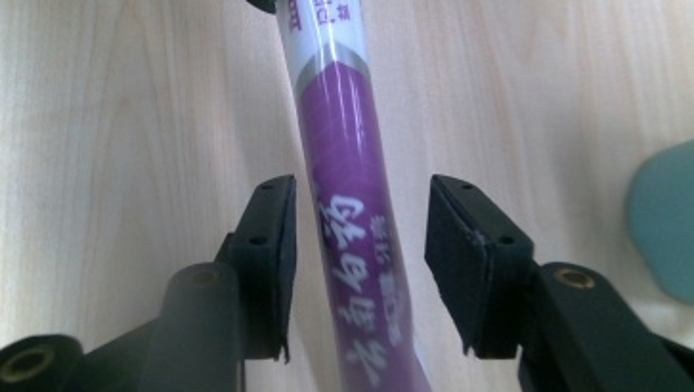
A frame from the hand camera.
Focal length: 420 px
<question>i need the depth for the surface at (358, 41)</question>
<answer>Approximately 9.5 cm.</answer>
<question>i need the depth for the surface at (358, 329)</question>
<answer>Approximately 8.3 cm.</answer>
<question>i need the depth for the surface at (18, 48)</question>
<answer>Approximately 14.4 cm.</answer>
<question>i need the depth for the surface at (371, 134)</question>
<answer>Approximately 9.7 cm.</answer>
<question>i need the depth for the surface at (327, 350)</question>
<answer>Approximately 15.5 cm.</answer>
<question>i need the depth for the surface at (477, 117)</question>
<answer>Approximately 17.8 cm.</answer>
